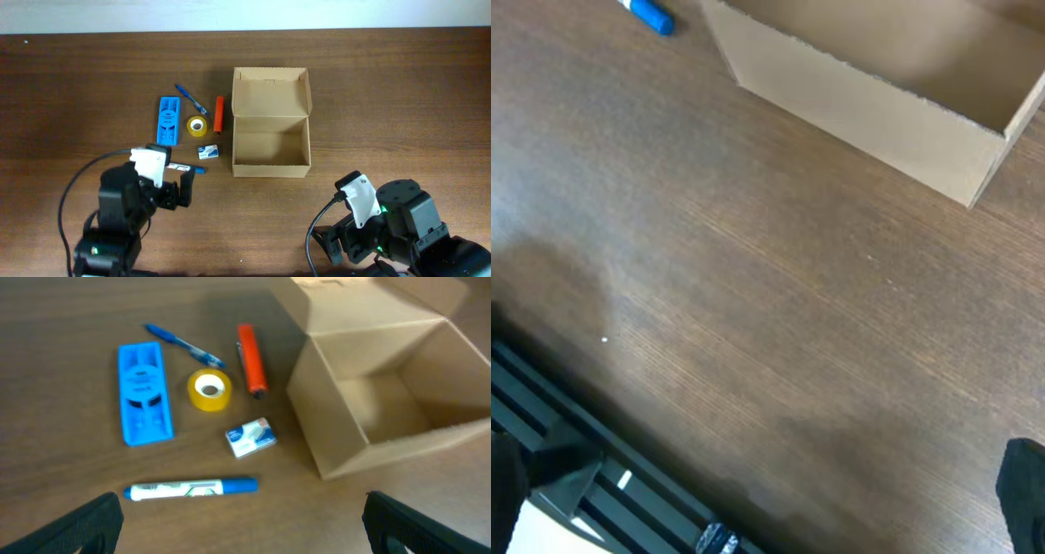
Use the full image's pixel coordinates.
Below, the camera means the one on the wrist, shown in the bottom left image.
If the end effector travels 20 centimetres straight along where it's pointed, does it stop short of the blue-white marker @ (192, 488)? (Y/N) N.
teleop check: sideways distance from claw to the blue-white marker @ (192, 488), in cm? 5.6 centimetres left.
